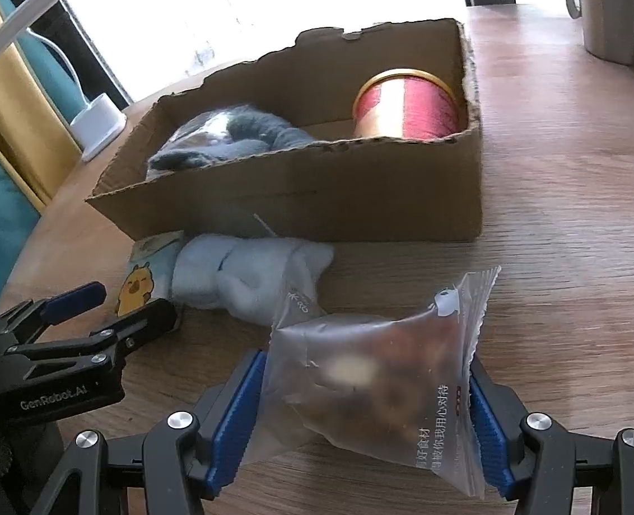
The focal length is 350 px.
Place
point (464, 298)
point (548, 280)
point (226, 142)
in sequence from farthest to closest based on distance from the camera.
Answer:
point (226, 142) → point (548, 280) → point (464, 298)

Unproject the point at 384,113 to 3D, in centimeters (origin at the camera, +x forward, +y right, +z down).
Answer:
(14.0, 2.8, -6.3)

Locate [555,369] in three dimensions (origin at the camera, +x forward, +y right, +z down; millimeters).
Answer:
(107, 92, 44)

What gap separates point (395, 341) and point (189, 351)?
0.135 m

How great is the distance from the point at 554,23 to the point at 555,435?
0.439 m

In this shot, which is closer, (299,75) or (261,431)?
(261,431)

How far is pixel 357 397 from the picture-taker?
95 mm

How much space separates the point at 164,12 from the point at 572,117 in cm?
68.6

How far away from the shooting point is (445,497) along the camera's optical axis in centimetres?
9.8

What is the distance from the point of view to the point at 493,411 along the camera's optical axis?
2.88 inches

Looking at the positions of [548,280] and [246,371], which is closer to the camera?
[246,371]

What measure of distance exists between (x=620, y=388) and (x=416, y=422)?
0.090 meters

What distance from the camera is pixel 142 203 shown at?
19.5cm

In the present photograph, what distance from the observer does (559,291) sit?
0.403 feet

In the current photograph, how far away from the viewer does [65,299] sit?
205 mm

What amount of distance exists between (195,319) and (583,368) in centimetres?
20.2

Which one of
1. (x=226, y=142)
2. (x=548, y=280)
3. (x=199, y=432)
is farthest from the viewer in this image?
(x=226, y=142)

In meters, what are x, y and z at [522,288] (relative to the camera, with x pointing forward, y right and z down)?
(0.132, 0.089, 0.013)

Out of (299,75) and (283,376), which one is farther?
(299,75)

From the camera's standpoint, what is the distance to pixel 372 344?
9.9 cm

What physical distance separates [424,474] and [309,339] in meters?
0.070

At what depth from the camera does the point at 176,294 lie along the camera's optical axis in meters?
0.180

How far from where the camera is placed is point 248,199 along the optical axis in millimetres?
169
